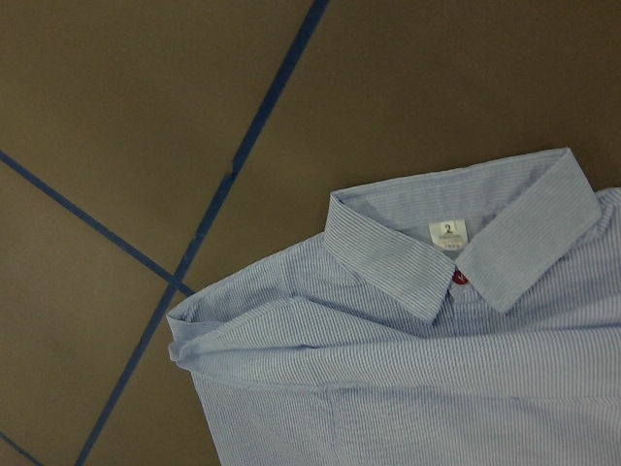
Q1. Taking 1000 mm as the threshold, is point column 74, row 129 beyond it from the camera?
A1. No

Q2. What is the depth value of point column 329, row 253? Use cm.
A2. 36.0

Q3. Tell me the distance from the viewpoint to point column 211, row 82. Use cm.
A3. 35.3

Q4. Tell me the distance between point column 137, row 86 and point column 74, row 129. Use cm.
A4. 8.3

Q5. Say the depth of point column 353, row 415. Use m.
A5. 0.396

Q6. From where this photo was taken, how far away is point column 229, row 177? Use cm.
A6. 37.4

